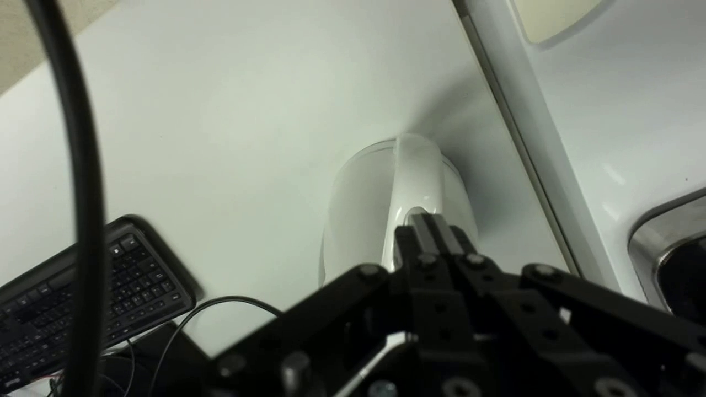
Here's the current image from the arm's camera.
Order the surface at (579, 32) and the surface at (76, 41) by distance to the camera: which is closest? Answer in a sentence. Pretty sure it's the surface at (579, 32).
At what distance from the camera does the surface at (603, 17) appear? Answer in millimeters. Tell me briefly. 311 millimetres from the camera.
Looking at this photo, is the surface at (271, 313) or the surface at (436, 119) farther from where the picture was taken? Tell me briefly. the surface at (271, 313)
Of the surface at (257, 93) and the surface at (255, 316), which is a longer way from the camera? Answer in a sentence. The farther one is the surface at (255, 316).
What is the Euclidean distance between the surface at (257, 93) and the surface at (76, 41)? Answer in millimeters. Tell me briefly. 223 millimetres or so.
